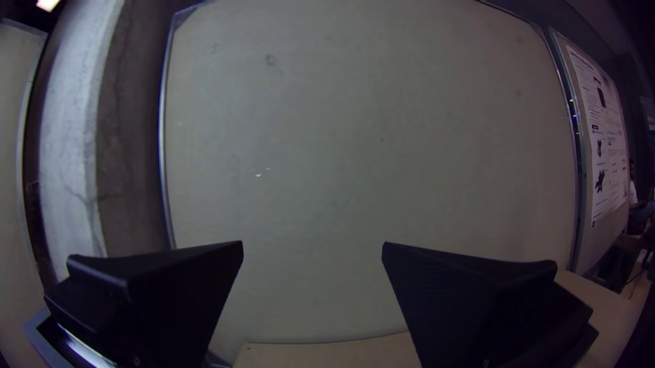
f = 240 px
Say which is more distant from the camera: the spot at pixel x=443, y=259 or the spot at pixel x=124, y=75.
the spot at pixel x=124, y=75
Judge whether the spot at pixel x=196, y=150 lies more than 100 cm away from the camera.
no
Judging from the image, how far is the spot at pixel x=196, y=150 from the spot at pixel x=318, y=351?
63.0 cm
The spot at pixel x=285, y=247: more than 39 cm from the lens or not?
yes
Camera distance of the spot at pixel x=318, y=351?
51.6 cm
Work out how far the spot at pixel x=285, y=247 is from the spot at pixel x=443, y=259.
52.8 cm
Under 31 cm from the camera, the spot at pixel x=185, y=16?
no
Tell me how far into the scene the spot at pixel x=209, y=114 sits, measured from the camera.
57.0 cm
